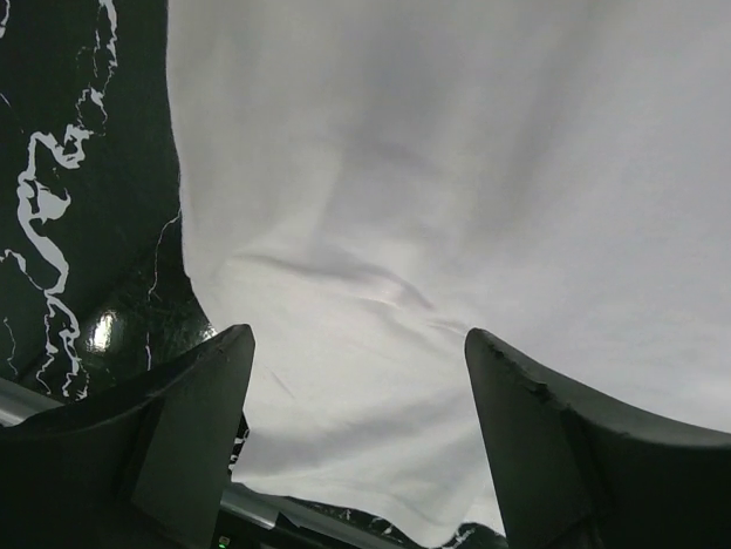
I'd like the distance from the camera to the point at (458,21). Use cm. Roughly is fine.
That's 14 centimeters.
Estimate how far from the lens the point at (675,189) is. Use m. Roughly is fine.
Somewhere near 0.15 meters.
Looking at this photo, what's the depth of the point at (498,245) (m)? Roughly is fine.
Looks like 0.17 meters.
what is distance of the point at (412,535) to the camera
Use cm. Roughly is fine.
30 centimeters.
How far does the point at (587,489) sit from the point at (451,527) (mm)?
Approximately 252 millimeters.
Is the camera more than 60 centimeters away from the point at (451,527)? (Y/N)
N
